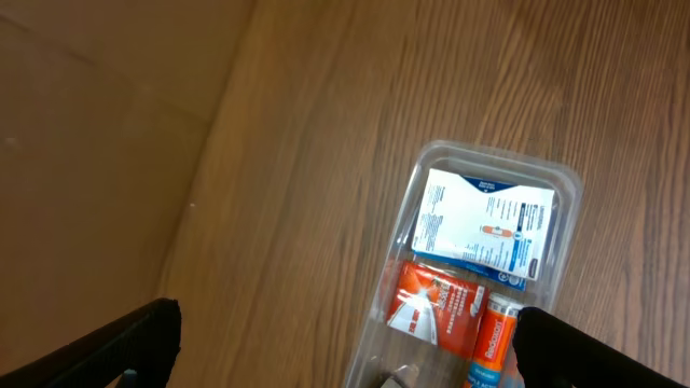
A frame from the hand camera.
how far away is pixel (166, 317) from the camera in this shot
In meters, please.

0.088 meters

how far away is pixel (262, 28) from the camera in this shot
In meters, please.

0.525 meters

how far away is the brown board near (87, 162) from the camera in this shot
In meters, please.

0.380 meters

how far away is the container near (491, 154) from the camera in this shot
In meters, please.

0.389 meters

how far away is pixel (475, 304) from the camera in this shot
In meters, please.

0.336 meters

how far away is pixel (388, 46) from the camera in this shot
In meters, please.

0.452 meters

